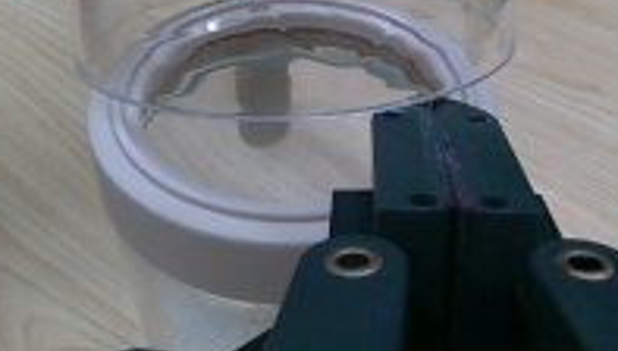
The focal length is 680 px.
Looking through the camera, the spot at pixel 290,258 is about 9.2 centimeters away.
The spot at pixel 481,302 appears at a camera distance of 7.8 centimeters.
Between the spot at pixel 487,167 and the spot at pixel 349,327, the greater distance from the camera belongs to the spot at pixel 487,167.
